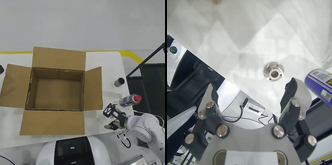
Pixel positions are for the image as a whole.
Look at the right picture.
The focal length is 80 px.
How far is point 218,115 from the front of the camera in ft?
0.268

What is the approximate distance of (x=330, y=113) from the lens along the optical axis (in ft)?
1.558

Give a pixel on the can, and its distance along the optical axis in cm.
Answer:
(329, 92), 12.5 cm

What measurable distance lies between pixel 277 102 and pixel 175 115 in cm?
59.8

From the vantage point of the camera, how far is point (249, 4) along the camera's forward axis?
0.489 feet

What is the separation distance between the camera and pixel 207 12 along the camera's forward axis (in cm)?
16.6

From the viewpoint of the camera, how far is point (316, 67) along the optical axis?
0.606 feet

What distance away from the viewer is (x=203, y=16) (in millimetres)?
171

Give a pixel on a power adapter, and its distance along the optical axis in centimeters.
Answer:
(255,109), 96.6 centimeters

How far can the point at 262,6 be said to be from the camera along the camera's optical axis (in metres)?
0.147

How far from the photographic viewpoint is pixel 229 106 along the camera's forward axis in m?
1.033

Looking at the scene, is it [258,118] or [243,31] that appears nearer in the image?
[243,31]

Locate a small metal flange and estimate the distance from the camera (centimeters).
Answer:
[273,74], 19.4 centimeters

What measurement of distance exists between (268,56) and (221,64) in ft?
0.444

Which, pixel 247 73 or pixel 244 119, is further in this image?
pixel 244 119

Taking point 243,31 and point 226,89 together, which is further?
point 226,89

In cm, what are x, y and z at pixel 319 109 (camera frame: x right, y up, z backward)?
(48.6, -19.3, -46.9)

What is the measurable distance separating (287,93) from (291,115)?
0.030 metres

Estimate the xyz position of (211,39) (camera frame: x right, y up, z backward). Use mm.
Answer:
(-101, 113, -193)

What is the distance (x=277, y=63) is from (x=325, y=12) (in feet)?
0.525
